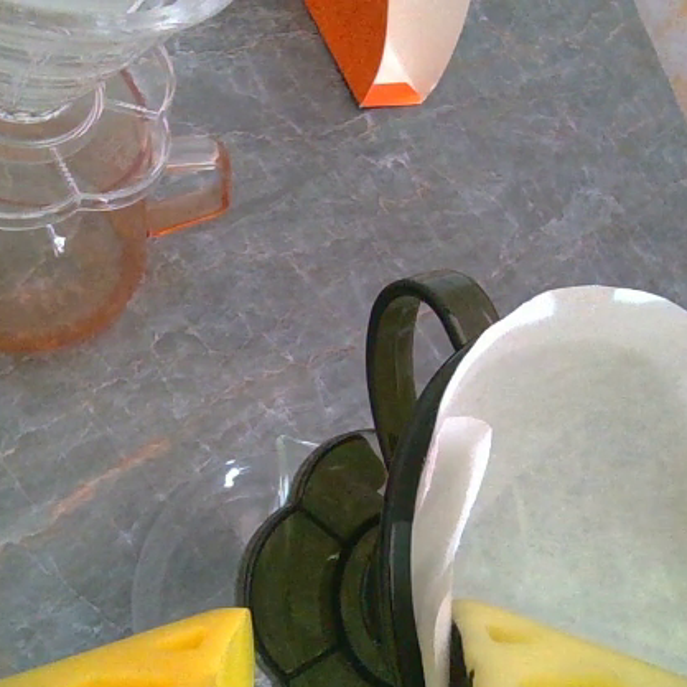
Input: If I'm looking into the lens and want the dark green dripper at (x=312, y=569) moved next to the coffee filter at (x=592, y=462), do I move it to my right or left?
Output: left
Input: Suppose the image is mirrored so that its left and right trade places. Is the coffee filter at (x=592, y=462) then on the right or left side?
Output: left
